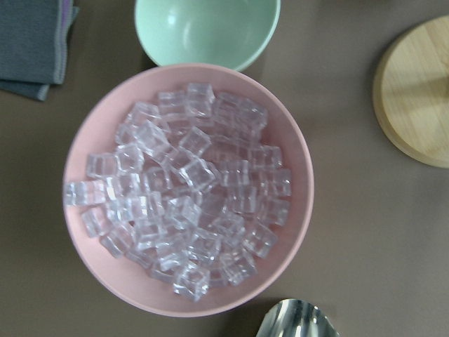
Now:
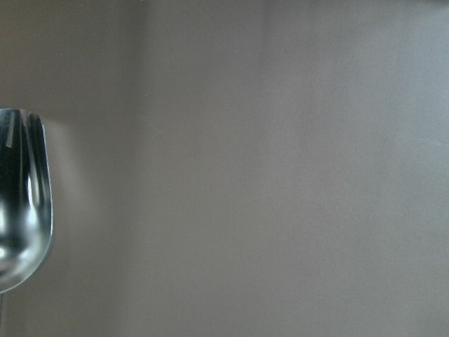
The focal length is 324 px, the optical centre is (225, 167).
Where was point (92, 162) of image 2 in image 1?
out of view
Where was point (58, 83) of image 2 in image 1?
[346, 287]
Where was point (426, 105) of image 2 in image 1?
out of view
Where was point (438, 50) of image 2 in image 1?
out of view
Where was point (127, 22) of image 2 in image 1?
[414, 245]
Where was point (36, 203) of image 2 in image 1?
out of view
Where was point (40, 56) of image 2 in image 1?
[334, 263]
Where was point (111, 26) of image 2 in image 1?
[400, 247]
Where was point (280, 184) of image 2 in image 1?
out of view
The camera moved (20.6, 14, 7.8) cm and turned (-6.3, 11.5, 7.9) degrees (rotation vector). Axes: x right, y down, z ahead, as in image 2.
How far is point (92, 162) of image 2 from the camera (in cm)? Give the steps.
In image 1: out of view, so can't triangulate
Depth by eye ~ 28.1 cm
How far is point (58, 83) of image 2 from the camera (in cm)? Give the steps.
In image 1: (346, 287)
Lens distortion: small
Corrected for the turn = (346, 287) rotated by (6.3, -11.5, -7.9) degrees = (285, 231)
Disparity in x = 285 - 58 = 227 px
Pixels from centre = 285 - 225 = 60 px
Depth = (focal length * move right - pixels from centre * move ahead) / disparity = (324 * 20.6 - 60 * 7.8) / 227 = (6674.4 - 468) / 227 = 6206.4 / 227 = 27.3 cm
